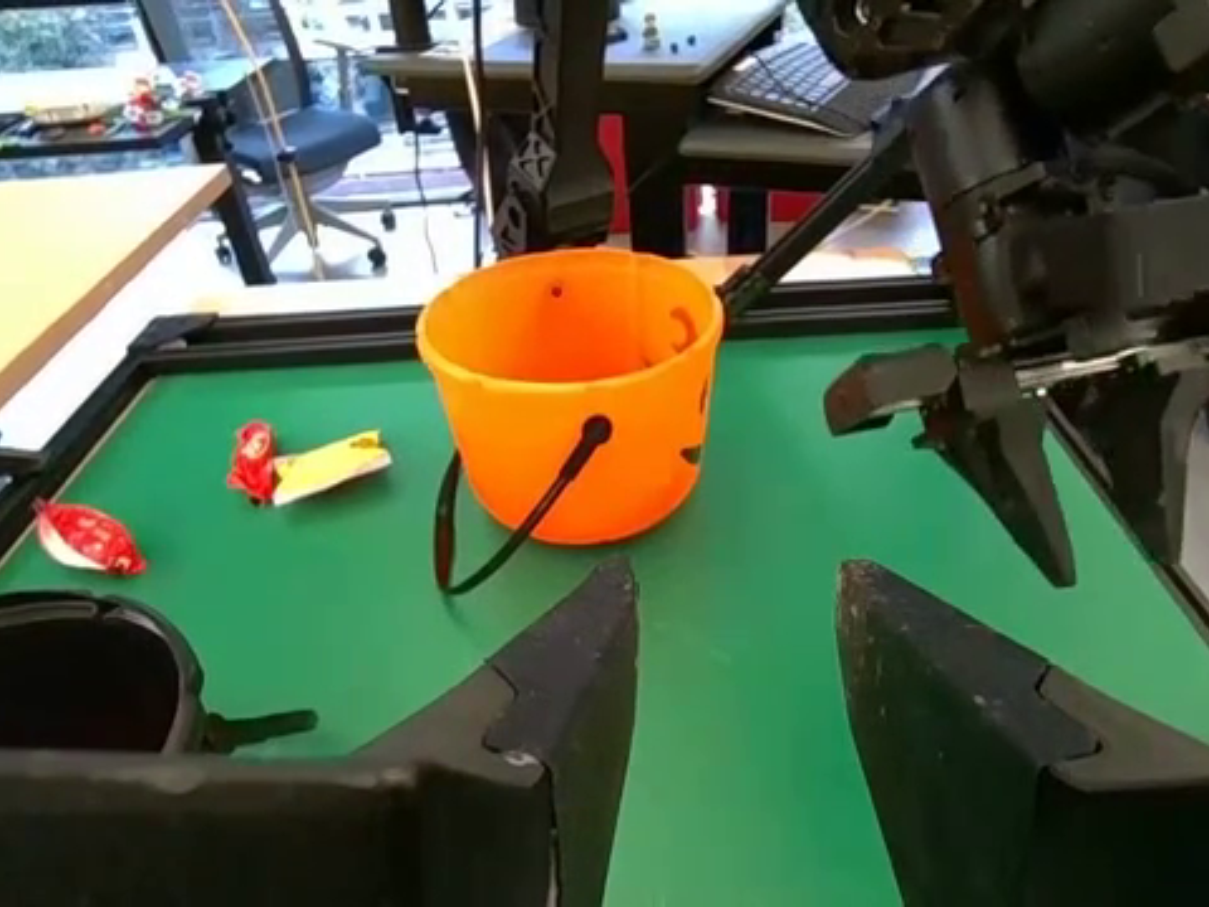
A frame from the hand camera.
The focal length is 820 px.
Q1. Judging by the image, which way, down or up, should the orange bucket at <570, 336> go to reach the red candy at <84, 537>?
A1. down

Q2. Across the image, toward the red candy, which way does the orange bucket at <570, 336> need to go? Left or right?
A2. left

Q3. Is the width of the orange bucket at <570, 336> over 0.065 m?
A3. yes

